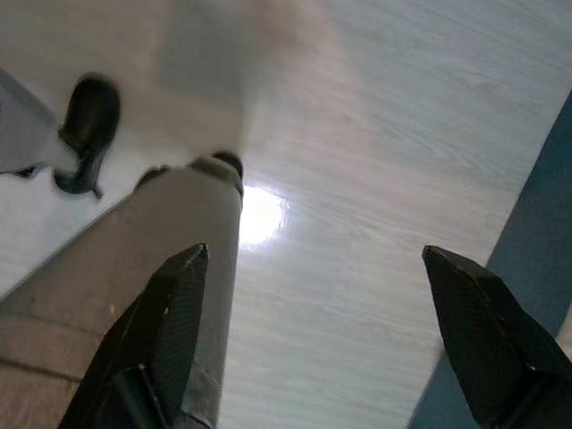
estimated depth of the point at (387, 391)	68 centimeters
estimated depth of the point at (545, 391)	7 centimeters
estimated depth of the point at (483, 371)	8 centimeters
